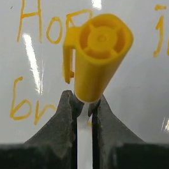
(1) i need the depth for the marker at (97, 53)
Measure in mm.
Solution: 60 mm.
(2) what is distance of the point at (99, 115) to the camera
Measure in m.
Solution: 0.103 m.
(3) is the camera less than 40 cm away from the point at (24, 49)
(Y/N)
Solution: Y.
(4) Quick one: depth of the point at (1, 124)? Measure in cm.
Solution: 25.1 cm.
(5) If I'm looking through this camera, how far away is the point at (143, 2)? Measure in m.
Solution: 0.172 m.
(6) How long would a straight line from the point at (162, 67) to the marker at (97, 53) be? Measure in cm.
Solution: 12.8 cm.
